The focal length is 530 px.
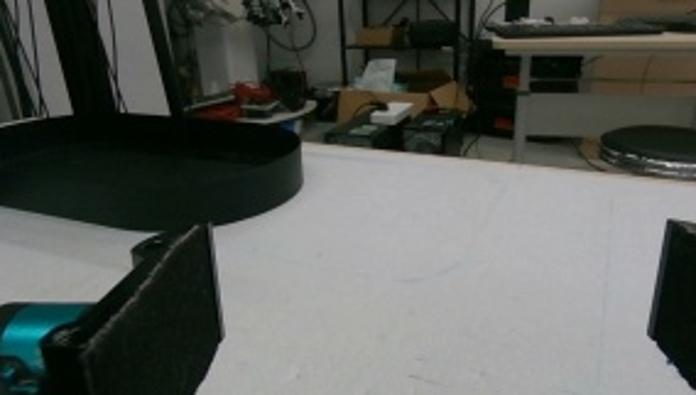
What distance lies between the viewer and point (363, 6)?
3247 mm

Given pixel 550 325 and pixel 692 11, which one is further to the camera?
pixel 692 11

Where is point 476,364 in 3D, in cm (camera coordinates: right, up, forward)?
(5.0, -6.4, 19.9)

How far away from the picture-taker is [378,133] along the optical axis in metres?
1.704

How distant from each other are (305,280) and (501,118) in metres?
2.747

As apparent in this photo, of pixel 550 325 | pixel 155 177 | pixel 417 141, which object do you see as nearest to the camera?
pixel 550 325

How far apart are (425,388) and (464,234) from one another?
0.443 feet

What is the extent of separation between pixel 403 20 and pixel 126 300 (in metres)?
3.381

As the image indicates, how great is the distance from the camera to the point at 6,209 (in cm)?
38.1

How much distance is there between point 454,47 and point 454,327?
290.4cm

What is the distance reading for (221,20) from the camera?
110.51 inches

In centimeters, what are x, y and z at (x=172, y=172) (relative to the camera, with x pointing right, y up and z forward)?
(-14.1, 1.9, 44.1)

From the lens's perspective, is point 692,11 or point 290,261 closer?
point 290,261

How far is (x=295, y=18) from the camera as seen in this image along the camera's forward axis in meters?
3.154

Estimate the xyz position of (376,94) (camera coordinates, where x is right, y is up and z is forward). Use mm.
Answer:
(139, 488, 2577)

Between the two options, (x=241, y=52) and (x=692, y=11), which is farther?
(x=241, y=52)

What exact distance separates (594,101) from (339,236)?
1697 mm

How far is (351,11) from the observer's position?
3.277 metres

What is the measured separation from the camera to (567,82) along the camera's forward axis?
261.5 cm

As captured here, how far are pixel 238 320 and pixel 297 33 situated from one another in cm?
328.5

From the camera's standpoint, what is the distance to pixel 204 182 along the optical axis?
32.6cm

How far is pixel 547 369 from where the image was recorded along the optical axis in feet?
0.636

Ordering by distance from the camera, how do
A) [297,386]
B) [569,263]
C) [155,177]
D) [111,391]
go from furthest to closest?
1. [155,177]
2. [569,263]
3. [297,386]
4. [111,391]
